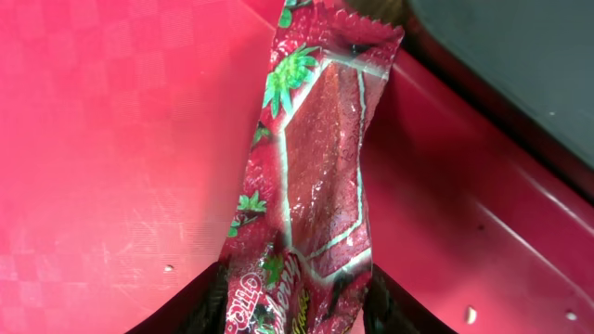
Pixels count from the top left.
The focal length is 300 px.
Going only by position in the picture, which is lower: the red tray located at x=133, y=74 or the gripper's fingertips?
the gripper's fingertips
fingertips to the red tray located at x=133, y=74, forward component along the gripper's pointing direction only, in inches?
about 2 in
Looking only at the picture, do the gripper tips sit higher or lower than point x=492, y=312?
higher
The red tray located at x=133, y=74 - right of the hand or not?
no
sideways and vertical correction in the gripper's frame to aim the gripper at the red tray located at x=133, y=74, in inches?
left by 2 in / up by 2 in
